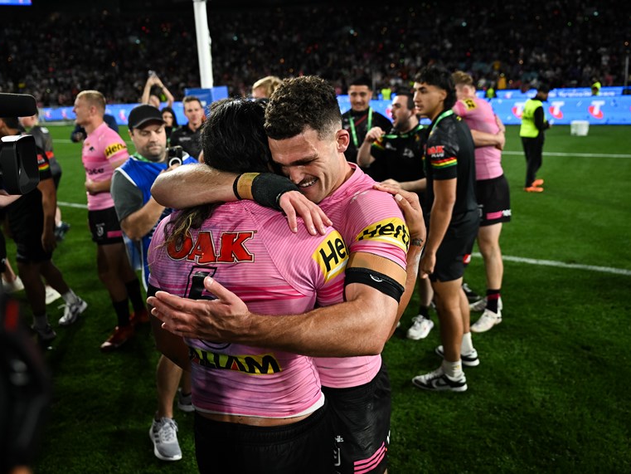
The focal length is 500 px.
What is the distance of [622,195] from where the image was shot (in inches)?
330

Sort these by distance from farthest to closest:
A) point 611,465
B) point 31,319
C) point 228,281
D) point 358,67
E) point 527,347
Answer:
point 358,67
point 31,319
point 527,347
point 611,465
point 228,281

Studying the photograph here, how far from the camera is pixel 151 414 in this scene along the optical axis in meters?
3.52

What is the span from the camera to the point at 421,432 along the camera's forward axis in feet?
10.4

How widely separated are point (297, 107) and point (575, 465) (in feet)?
8.30

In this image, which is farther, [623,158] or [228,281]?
[623,158]

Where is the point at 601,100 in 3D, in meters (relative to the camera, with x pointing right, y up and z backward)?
(9.84, 4.70, -17.10)

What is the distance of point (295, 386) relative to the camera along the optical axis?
152cm

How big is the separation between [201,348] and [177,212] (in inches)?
17.9

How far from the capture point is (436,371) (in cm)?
360

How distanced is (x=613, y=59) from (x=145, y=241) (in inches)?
1123

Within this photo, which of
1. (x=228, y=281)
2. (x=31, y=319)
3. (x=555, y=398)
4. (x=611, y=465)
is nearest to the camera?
(x=228, y=281)

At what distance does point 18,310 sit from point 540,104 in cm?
1006

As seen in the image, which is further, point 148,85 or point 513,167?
point 513,167

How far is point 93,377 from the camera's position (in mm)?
3978

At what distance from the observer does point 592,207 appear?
7.93m

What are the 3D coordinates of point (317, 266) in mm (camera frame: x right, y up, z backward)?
(7, -80, -1393)

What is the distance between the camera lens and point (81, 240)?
7.71 metres

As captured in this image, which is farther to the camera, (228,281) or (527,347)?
(527,347)

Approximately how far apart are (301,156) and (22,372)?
1.32m

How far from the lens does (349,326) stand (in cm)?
130

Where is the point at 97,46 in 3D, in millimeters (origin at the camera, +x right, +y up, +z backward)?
(-16338, 14236, -38187)

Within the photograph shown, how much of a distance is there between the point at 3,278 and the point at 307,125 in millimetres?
5212
